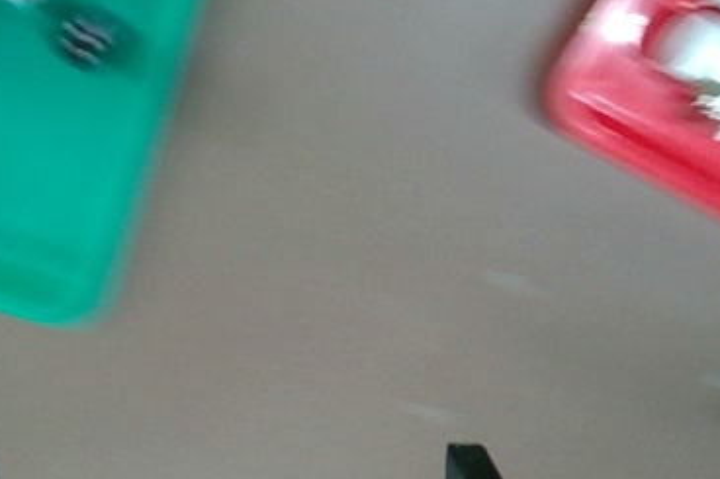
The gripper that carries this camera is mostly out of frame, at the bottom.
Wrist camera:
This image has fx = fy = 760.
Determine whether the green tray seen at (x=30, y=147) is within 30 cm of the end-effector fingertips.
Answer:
No
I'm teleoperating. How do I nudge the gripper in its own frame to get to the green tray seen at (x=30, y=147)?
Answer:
Left 15.8 cm; up 4.9 cm; forward 36.1 cm
